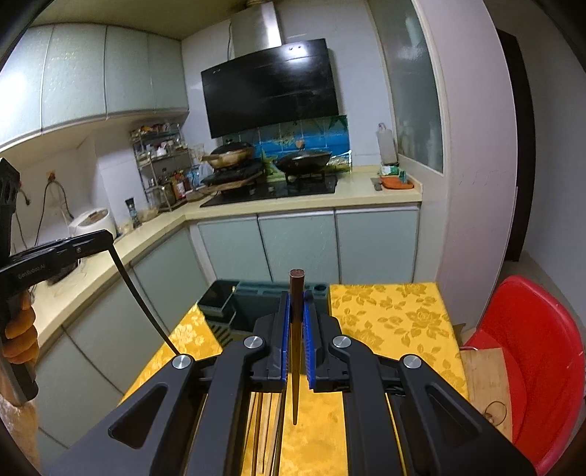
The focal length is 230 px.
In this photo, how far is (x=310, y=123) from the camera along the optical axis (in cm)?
132.3

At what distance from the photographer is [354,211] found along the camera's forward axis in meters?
0.955

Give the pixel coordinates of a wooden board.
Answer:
(485,385)

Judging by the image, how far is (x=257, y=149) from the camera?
1.469 metres

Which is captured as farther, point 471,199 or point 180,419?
point 471,199

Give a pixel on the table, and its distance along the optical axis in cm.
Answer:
[389,315], 45.3 cm

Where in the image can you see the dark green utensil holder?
(235, 304)

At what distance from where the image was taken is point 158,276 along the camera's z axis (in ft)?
3.105

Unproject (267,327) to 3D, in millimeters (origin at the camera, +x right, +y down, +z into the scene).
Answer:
(-11, 38, 91)

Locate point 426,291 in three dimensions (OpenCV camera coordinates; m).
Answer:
(0.337, 0.133, 0.489)

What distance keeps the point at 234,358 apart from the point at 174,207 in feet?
4.762

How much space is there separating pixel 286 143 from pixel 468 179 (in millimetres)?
1143

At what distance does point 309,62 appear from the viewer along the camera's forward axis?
1.029 m

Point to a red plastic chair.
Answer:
(534,351)

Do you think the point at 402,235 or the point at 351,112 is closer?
the point at 402,235

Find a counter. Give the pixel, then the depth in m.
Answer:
[293, 201], 0.998 m

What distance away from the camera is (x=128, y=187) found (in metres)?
1.123

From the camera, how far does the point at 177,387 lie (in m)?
0.051

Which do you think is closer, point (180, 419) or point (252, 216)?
point (180, 419)

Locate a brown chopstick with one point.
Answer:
(296, 348)

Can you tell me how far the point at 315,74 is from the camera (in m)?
1.061

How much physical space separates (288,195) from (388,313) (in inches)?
29.98

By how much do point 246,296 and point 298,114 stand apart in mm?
1185
